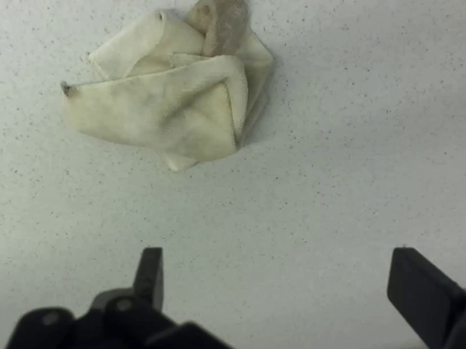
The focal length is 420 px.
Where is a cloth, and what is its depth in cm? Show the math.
Position in the image: (177, 101)
Endpoints: (69, 119), (272, 60)
Size in the image = √((272 − 69)² + (119 − 60)²) = 211 px
Actual size ≈ 19.5 cm
Distance = focal length × actual size / size in the image = 420 × 19.5 / 211 = 38.8 cm
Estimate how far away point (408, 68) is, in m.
0.399
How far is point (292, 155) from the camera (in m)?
0.436
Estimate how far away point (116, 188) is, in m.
0.439
